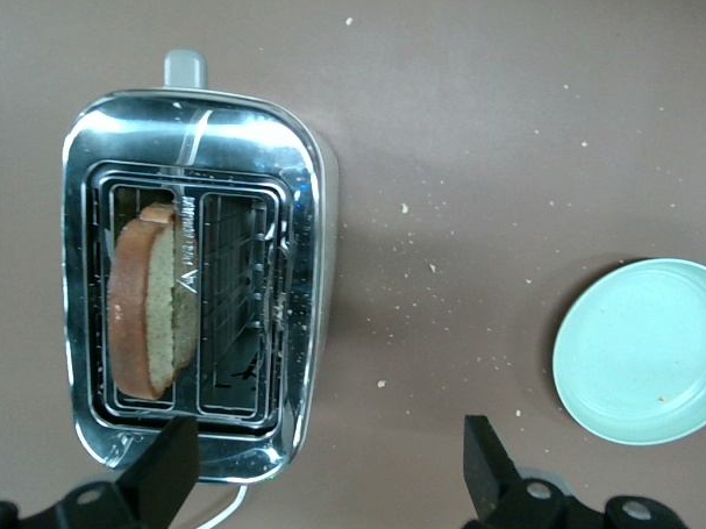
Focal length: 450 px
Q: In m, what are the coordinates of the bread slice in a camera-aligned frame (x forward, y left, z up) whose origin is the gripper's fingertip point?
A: [0.067, 0.099, 0.011]
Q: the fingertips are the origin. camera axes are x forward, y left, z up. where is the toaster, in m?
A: [0.089, 0.054, 0.106]
